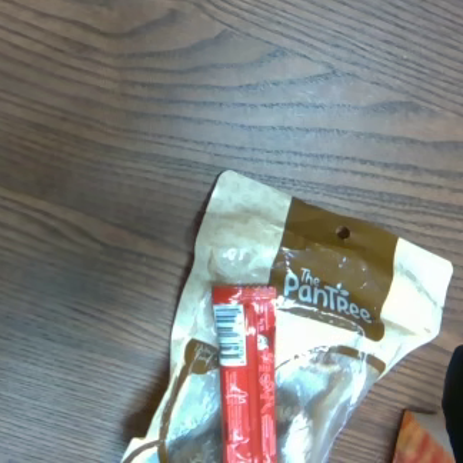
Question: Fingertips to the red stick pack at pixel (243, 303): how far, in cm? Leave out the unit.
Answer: 15.2

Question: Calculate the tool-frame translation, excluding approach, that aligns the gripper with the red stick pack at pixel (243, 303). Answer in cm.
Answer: right: 2.7, down: 8.0

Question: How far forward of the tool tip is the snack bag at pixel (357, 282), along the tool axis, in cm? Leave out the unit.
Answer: 14.2

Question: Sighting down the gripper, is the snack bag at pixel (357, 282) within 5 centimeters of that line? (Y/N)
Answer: N.

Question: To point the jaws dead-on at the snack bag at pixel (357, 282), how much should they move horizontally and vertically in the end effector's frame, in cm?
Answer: right: 9.2, down: 7.8

